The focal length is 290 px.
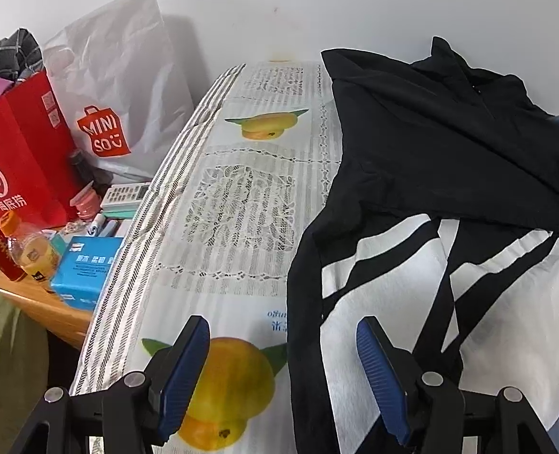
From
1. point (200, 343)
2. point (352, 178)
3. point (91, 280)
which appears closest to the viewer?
point (200, 343)

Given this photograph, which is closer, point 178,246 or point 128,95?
point 178,246

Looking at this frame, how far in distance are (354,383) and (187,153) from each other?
23.8 centimetres

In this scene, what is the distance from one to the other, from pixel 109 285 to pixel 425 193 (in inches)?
9.26

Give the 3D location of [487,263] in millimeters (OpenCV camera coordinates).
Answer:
(149, 24, 173)

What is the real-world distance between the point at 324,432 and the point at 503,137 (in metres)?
0.385

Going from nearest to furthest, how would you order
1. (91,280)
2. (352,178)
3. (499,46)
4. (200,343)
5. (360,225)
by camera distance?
(200,343) < (360,225) < (352,178) < (91,280) < (499,46)

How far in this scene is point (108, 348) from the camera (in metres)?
0.146

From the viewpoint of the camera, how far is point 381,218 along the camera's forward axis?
197mm

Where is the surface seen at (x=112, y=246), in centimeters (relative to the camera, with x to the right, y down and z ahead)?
(-21.4, 2.2, 33.7)

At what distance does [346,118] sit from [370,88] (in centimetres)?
7.0

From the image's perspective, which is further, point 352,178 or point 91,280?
point 91,280

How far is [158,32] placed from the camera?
0.346m

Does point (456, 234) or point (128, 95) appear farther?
point (128, 95)

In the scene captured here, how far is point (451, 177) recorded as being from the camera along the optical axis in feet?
0.771

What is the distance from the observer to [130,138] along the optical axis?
16.14 inches

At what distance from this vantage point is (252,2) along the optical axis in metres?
0.362

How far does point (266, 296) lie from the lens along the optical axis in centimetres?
17.1

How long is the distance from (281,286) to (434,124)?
0.256 m

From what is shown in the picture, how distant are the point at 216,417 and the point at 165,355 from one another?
0.220 ft

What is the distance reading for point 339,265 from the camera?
16.6 centimetres

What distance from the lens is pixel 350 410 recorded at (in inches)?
4.13

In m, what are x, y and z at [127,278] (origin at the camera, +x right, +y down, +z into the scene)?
(-0.103, 0.033, 0.179)
